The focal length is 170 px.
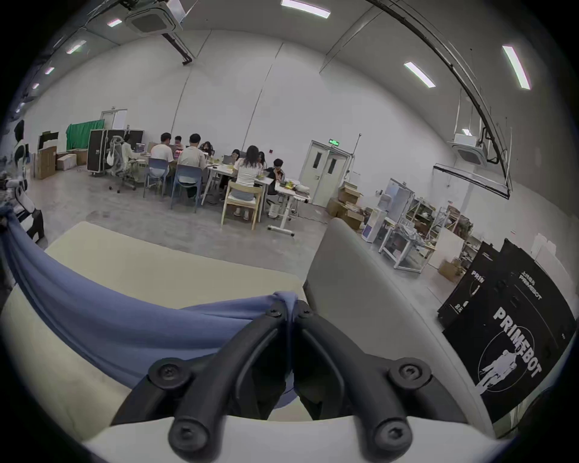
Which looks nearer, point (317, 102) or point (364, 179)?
point (317, 102)

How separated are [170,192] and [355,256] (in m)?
3.644

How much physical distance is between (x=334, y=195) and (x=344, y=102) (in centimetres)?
343.0

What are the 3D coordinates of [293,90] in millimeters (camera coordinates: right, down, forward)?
(140, -4451, 4198)

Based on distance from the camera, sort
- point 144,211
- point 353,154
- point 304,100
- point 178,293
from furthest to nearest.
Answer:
point 353,154
point 304,100
point 144,211
point 178,293

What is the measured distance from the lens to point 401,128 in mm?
5188

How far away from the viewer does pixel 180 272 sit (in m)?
0.856

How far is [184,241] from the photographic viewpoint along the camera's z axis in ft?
6.192

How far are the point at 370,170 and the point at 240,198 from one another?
5.368 m

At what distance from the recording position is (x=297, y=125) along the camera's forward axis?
476.8cm

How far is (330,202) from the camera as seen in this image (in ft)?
18.755

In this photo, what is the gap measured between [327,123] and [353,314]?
587.1 cm

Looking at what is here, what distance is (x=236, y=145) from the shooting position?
4722mm

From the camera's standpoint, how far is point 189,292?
77.3cm

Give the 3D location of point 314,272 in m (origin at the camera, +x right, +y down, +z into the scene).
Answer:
(0.159, 0.255, 1.038)

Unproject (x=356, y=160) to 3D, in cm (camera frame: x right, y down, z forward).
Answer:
(244.2, -258.3, 560.0)

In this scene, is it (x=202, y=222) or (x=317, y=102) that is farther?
(x=317, y=102)

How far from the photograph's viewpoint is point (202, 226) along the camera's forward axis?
7.686 feet

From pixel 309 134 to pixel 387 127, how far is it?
10.656ft

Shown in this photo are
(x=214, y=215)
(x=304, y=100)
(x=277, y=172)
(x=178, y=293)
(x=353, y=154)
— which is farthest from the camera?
(x=353, y=154)

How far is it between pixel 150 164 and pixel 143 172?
1378mm

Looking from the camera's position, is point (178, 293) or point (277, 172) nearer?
point (178, 293)

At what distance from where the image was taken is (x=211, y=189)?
3.857m
